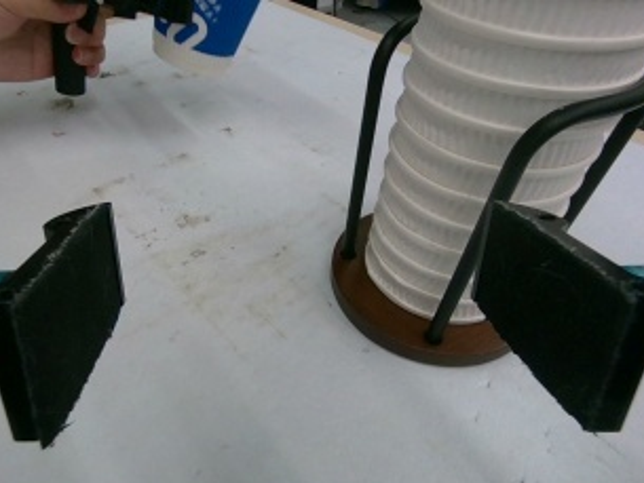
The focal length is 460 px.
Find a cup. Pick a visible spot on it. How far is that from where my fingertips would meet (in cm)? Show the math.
Where the fingertips would meet: at (297, 279), depth ≈ 11.2 cm
Cup: at (197, 47), depth ≈ 32.1 cm
Forward = object depth - fingertip depth = 32.1 - 11.2 = 20.9 cm
Right of the fingertips ≈ -5.4 cm
Down from the fingertips ≈ -15.1 cm
Straight-line distance = √(forward² + right² + down²) = √(20.9² + (-5.4)² + (-15.1)²) = 26.3 cm
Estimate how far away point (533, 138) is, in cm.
13.6
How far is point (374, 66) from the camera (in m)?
0.185
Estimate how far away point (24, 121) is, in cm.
38.7
